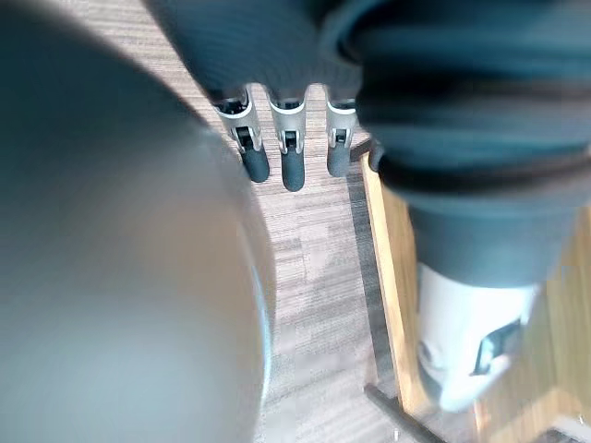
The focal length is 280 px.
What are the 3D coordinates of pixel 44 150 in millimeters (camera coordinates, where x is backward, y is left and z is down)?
(-54, 50, -15)

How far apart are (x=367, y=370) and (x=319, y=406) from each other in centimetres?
13.5

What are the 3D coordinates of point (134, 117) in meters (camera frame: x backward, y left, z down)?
(-0.071, 0.043, -0.028)

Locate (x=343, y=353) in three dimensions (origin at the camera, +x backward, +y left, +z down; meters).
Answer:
(-0.612, -0.090, 0.274)

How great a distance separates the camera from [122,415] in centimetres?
4.8

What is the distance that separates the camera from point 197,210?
0.083 meters

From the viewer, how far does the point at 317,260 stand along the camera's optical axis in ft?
1.939

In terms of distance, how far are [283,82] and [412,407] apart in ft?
2.141

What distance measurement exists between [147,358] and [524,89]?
0.083 metres

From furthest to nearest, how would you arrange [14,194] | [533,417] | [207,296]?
[533,417] → [207,296] → [14,194]

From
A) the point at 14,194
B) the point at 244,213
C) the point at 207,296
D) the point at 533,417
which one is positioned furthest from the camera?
the point at 533,417

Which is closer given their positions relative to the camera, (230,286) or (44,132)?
(44,132)

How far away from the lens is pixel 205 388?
68mm

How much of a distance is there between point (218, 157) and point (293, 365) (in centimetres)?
55.3

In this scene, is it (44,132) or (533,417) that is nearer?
(44,132)

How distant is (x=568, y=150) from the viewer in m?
0.042

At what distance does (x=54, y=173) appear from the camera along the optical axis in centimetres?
5.4

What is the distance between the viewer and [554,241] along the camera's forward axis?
0.156 feet

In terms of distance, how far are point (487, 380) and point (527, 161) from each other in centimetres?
4.1

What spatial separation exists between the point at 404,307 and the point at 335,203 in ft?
0.841

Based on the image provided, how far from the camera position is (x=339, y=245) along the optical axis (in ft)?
2.017

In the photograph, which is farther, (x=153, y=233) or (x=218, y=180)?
(x=218, y=180)

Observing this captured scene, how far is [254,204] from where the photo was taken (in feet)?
0.404
